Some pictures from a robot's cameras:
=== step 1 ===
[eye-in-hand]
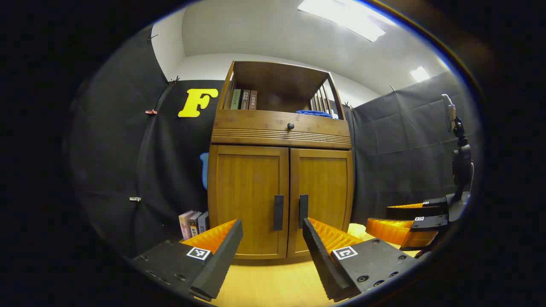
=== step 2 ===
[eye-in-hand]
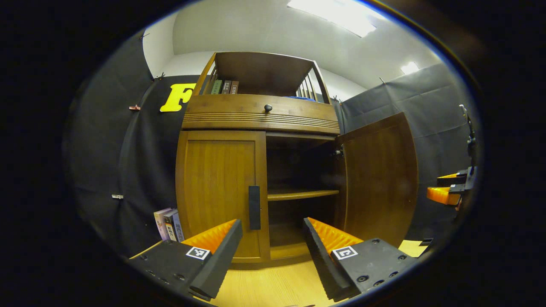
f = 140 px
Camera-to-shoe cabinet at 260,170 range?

about 400mm

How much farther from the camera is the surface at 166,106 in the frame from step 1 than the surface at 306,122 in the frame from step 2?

340mm

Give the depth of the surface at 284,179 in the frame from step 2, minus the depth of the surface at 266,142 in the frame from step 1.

394mm

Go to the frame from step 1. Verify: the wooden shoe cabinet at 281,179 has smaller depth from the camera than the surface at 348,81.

yes

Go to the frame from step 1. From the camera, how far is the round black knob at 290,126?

about 483mm

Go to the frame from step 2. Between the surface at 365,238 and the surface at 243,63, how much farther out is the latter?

about 374mm

